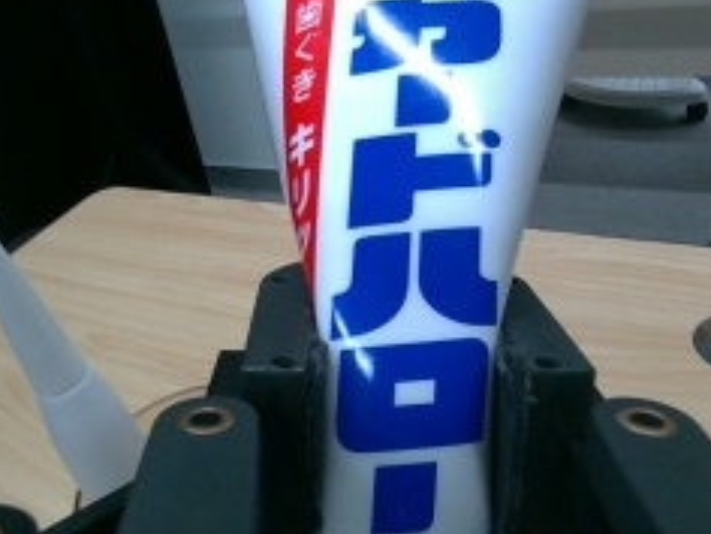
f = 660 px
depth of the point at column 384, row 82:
3.2 inches.
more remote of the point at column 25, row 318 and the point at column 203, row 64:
The point at column 203, row 64.
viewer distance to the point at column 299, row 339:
3.2 inches.
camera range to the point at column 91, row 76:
49.6 inches.
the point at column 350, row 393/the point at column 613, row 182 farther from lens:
The point at column 613, row 182.
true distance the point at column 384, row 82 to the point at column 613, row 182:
60.8 inches.
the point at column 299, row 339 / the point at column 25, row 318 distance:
4.2 inches.
